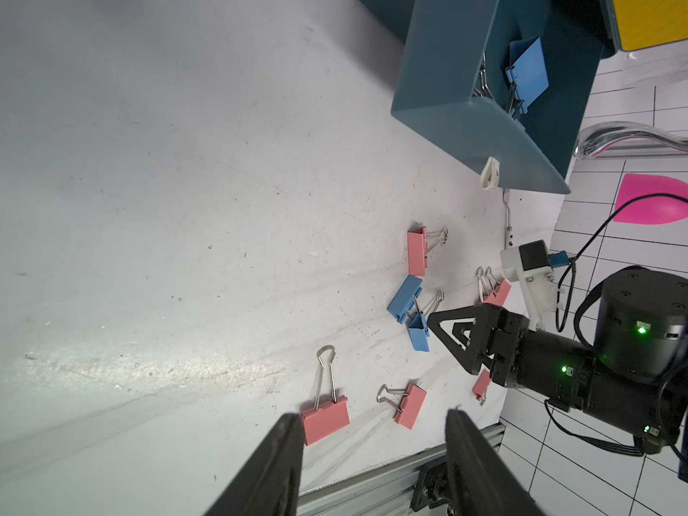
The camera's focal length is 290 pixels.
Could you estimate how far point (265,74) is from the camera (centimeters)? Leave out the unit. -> 20.7
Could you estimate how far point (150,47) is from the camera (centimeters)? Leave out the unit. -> 16.8
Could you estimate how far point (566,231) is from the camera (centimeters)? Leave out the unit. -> 74.0
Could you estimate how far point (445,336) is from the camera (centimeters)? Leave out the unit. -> 29.1
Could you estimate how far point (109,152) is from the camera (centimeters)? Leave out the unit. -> 16.6
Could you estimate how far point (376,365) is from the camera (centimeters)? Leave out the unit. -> 34.7
